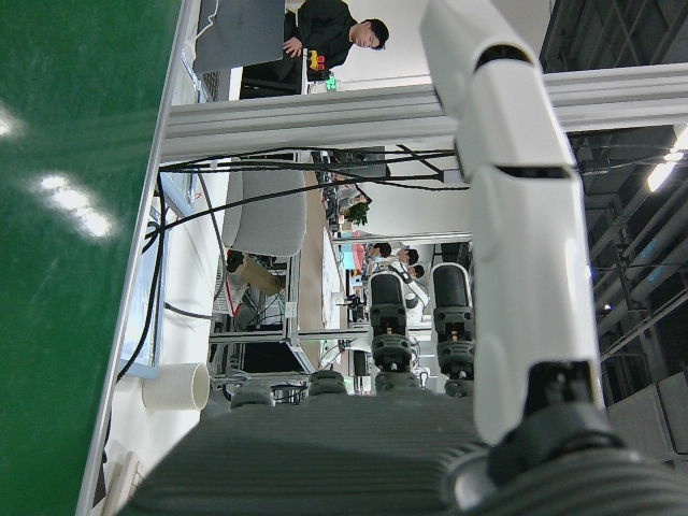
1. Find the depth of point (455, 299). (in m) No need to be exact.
Maybe 0.26 m.
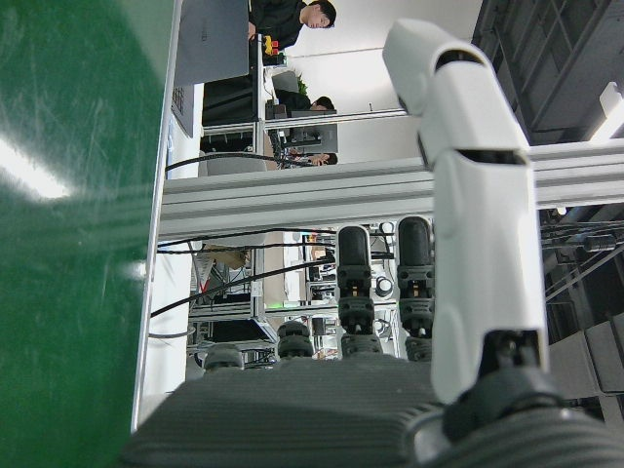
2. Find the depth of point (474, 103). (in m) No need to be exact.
Maybe 0.11 m.
